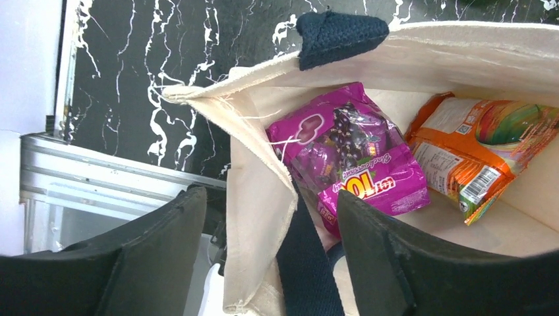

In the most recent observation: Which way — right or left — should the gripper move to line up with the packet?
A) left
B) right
B)

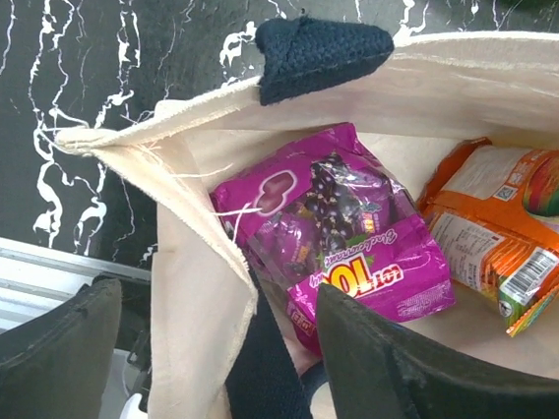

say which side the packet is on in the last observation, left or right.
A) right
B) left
A)

